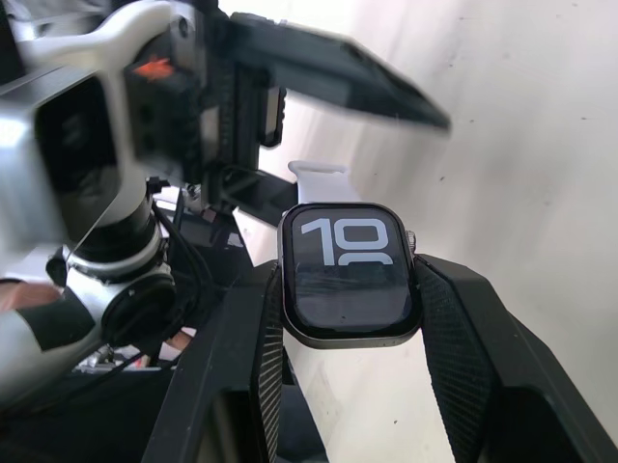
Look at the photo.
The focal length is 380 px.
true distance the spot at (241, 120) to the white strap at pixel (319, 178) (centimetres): 4
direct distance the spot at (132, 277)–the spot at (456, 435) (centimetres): 27
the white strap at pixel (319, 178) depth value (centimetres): 13
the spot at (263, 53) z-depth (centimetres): 12
